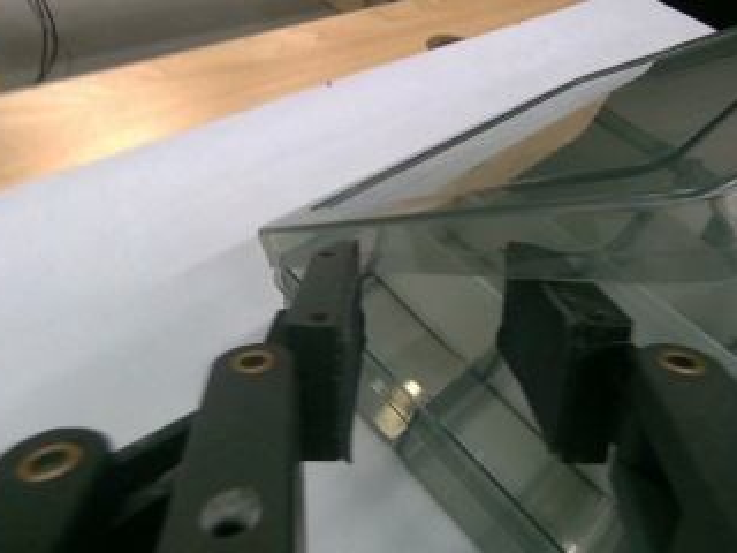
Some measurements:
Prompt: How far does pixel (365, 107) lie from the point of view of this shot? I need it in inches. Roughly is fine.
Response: 12 in

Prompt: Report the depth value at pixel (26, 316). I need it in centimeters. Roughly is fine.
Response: 18 cm

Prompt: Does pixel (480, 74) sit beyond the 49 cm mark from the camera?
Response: No

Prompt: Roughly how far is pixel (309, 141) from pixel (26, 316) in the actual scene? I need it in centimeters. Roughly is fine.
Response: 15 cm

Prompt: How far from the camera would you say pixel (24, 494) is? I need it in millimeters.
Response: 56 mm

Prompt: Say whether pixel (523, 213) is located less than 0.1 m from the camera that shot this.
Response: Yes

